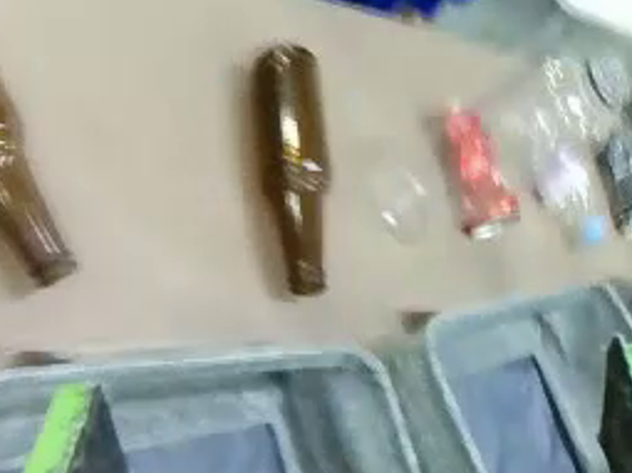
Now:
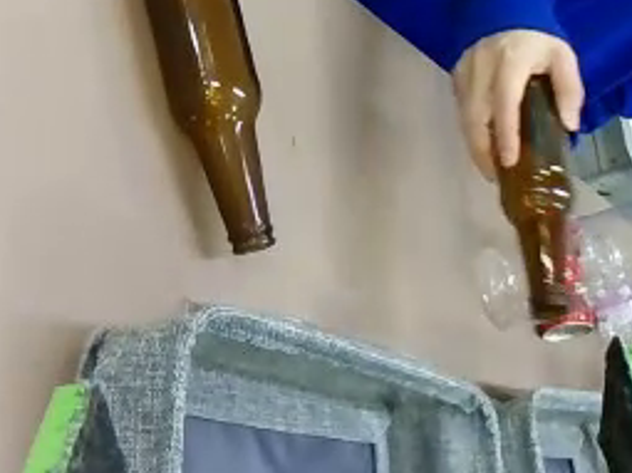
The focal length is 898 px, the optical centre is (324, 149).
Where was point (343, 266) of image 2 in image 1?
[191, 247]
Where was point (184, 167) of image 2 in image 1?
out of view
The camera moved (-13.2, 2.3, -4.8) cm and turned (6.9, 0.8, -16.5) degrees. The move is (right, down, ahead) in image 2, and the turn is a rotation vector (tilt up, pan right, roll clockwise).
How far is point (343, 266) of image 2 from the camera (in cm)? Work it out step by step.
Same point in image 1: (191, 247)
Lens distortion: small
With the camera's turn undone = (191, 247) rotated by (-6.9, -0.8, 16.5) degrees = (137, 312)
Disparity in x = 137 - 343 = -206 px
Pixels from centre = 137 - 324 = -187 px
Depth = (focal length · move right - pixels from centre · move ahead) / disparity = (898 · (-13.2) - (-187) · (-4.8)) / (-206) = (-11853.6 - 897.6) / (-206) = -12751.2 / (-206) = 61.9 cm
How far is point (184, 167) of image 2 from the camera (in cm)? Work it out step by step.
Same point in image 1: out of view, so can't triangulate
Depth ≈ 52.1 cm
